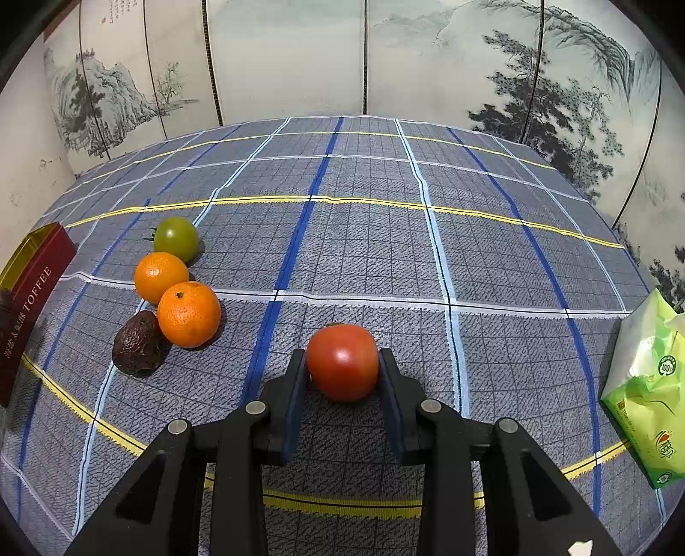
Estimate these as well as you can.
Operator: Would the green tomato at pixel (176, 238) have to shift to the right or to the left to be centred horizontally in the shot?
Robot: Right
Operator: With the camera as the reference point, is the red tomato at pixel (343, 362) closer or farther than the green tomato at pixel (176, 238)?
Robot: Closer
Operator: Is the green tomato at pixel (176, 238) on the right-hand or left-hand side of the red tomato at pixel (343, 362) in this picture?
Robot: Left
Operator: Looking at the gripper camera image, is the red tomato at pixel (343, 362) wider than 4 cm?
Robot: No
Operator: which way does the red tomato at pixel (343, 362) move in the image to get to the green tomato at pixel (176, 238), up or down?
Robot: Up
